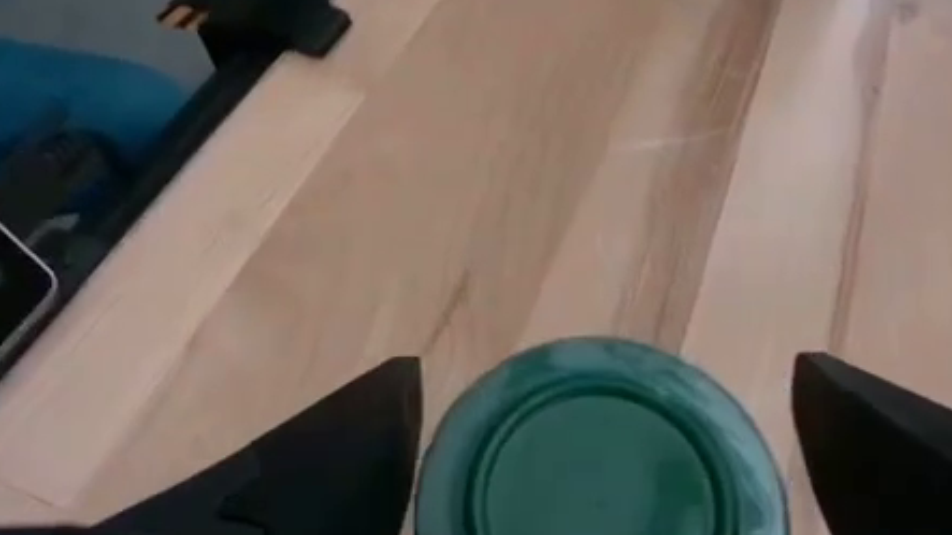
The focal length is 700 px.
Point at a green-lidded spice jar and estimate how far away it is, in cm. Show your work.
Pixel: (604, 512)
Edge pixels: (417, 493), (783, 493)
Span in pixels = 783 - 417 = 366 px
Actual span ≈ 4.5 cm
Depth = focal length · actual span / span in pixels = 700 · 4.5 / 366 = 8.6 cm
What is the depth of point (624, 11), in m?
0.30
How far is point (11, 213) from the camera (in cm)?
19.5
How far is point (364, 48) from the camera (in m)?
0.28
